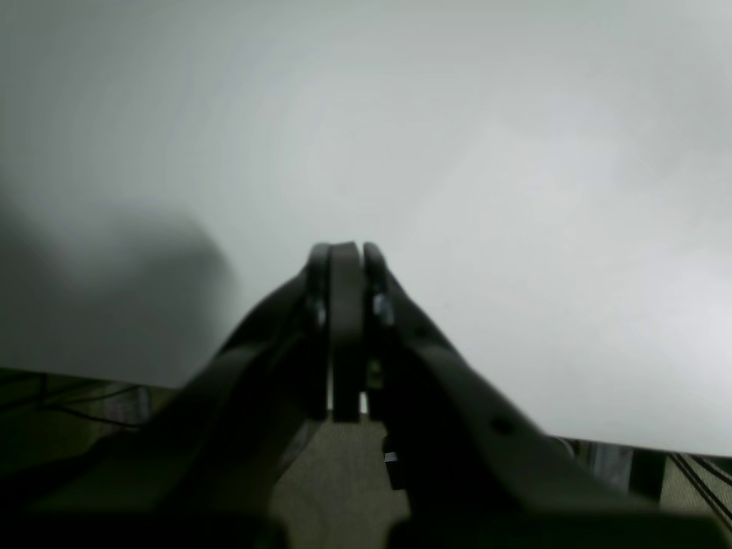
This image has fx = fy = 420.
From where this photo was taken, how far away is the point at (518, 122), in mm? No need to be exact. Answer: Looks like 186 mm.
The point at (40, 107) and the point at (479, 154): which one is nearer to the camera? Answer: The point at (479, 154), it seems.
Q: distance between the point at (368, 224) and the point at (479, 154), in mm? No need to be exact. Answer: I get 58 mm.
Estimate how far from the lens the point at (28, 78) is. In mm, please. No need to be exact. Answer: About 235 mm.
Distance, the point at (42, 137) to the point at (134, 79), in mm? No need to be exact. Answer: About 69 mm.
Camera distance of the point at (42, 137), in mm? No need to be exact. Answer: Close to 231 mm.
